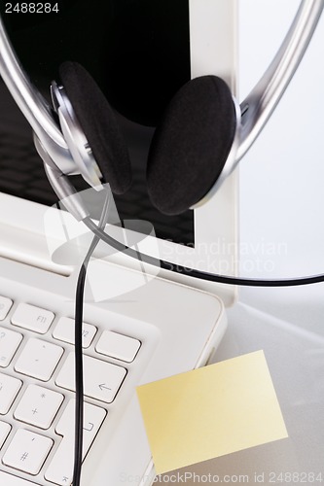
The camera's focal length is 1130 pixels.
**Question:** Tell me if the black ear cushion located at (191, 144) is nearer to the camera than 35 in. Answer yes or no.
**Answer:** Yes.

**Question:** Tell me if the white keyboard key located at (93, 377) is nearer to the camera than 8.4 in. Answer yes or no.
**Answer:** No.

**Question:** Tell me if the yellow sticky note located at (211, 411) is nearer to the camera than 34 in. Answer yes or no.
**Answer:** Yes.

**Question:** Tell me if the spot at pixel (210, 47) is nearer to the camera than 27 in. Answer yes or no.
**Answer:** Yes.

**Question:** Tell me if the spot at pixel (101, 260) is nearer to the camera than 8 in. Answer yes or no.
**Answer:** No.

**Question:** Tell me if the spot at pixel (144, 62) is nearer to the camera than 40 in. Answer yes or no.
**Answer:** Yes.

